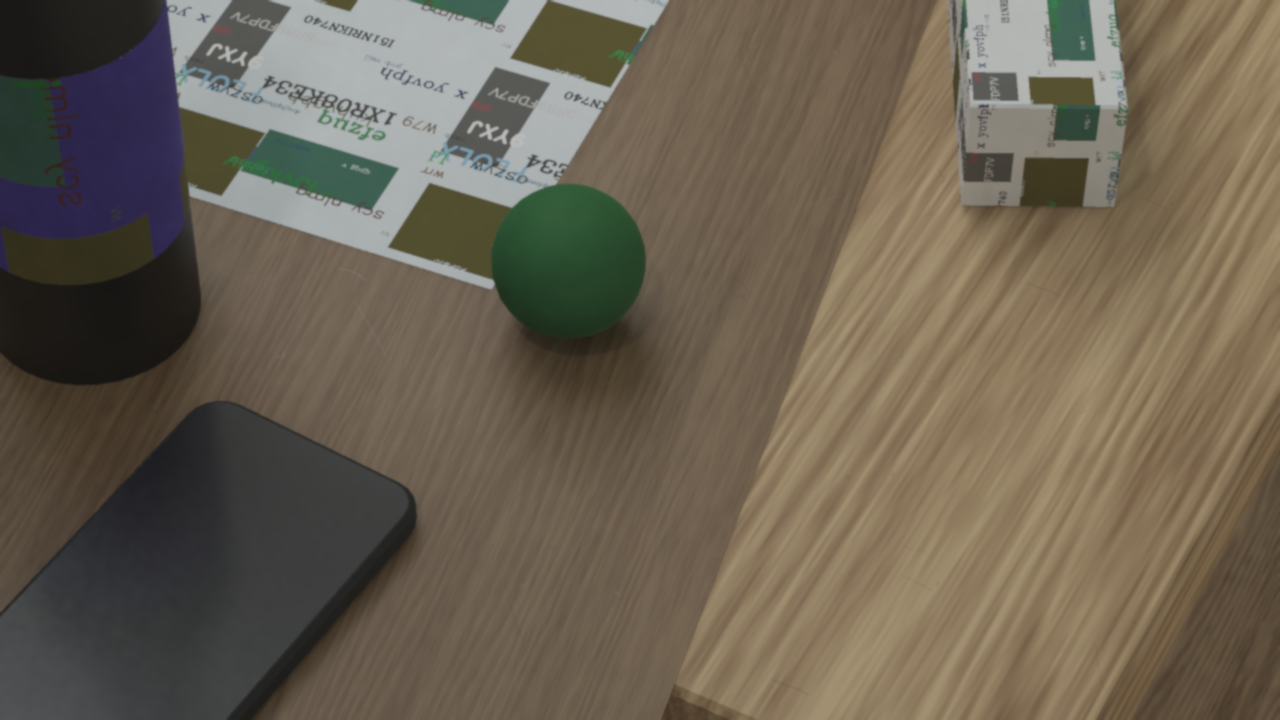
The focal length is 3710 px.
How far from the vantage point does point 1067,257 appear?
105.6 cm

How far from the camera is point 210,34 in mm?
1116

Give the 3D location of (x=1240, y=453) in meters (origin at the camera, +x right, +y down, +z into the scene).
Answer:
(0.163, 0.025, 1.007)

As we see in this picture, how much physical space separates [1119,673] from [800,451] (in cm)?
11.0

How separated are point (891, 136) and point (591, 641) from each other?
0.680ft

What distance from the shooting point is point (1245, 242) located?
1.061m

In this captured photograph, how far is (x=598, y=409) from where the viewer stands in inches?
39.98

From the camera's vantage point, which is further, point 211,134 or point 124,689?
point 211,134

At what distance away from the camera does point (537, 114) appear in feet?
3.587

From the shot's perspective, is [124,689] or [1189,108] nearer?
[124,689]

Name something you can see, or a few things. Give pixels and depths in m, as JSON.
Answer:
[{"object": "ball", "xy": [568, 261], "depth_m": 1.002}]

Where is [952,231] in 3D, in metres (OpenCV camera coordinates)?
(0.089, -0.037, 1.063)

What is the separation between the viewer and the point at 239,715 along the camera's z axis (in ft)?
3.070

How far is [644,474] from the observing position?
39.36 inches

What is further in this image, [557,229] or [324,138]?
[324,138]

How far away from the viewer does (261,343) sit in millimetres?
1031

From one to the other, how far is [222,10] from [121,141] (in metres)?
0.171

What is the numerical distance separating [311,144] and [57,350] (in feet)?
0.374
